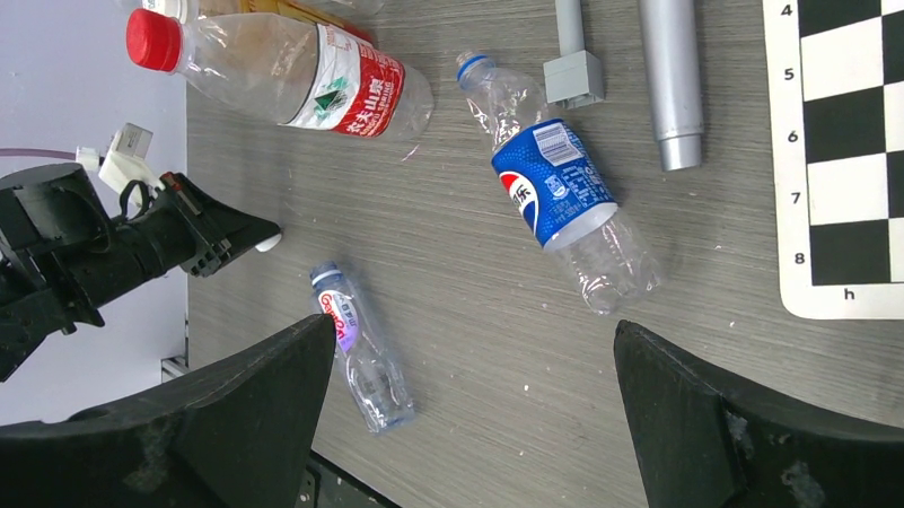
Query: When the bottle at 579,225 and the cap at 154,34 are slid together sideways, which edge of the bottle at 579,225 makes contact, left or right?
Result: Left.
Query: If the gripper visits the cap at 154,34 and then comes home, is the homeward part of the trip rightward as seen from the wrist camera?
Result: Yes.
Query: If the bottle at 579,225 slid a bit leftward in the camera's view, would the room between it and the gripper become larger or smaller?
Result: Smaller.
